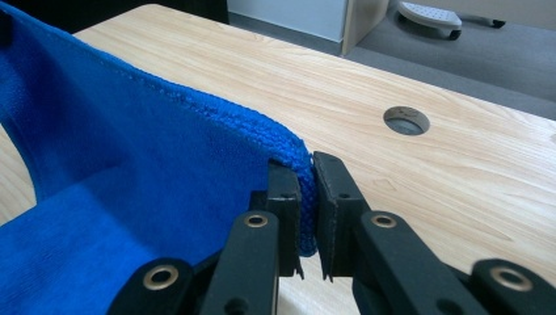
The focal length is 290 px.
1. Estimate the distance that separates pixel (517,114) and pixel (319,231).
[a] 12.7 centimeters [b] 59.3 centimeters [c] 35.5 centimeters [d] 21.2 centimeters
[c]
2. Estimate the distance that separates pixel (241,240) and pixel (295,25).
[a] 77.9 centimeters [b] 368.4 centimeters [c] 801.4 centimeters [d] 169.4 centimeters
[d]
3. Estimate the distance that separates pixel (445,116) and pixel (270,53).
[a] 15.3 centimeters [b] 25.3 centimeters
[b]
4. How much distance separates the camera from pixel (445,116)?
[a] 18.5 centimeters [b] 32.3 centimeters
[b]
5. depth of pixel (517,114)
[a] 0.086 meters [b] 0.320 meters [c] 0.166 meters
[b]
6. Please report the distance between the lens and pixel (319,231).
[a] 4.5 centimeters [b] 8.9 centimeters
[b]
